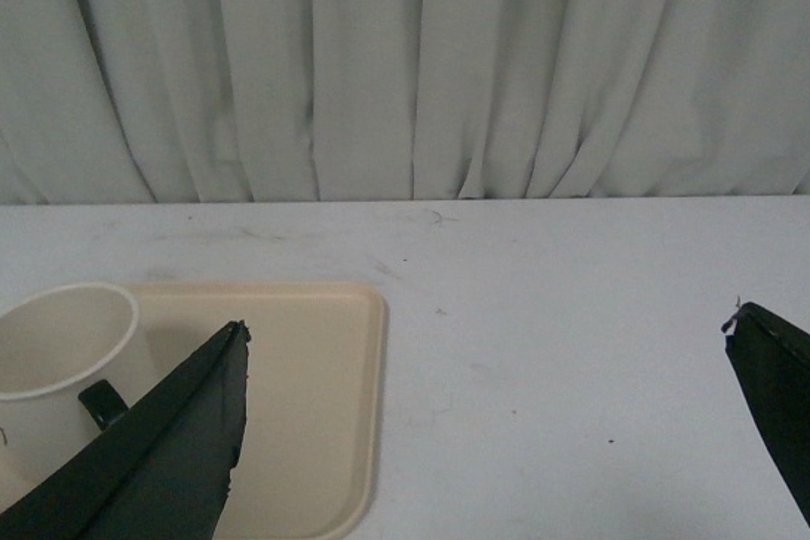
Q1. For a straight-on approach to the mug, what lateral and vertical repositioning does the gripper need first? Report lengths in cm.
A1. I'd say 19.9 cm to the left and 18.2 cm down.

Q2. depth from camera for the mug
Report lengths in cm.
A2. That's 31.1 cm.

